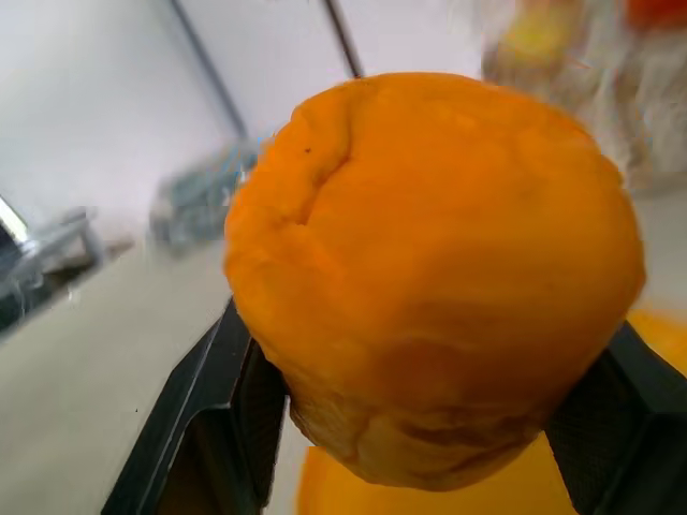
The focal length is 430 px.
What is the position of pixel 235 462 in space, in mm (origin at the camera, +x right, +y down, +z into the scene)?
(-15, 31, 63)

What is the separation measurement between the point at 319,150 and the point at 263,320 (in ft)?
0.08

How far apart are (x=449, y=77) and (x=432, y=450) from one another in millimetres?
58

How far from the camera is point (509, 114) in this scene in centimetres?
6.1

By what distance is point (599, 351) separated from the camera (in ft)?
0.20

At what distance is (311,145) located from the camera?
0.06 metres

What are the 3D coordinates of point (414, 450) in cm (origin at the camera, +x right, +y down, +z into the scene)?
(1.2, 3.0, 6.5)

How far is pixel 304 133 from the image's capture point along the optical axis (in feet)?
0.21

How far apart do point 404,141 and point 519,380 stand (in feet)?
0.12

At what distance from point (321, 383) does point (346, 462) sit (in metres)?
0.03

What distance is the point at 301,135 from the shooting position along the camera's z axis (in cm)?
6.4

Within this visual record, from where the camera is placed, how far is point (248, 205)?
6.4 cm

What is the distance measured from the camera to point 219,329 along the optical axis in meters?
0.07

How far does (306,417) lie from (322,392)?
14 mm

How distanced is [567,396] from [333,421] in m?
0.04

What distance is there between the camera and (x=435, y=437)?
62 mm

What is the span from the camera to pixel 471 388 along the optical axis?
2.19 inches

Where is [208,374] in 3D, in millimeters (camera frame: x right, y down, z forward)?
(-19, 17, 62)
